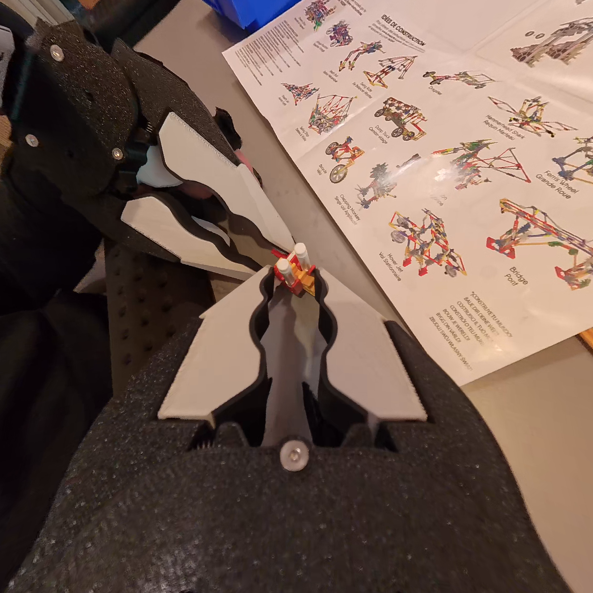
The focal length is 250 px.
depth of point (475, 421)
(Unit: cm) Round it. 6 cm
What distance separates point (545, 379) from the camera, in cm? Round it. 12 cm
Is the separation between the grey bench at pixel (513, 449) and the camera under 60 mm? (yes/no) no
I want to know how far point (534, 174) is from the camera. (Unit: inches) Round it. 5 in
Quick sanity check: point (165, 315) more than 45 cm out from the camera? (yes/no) no
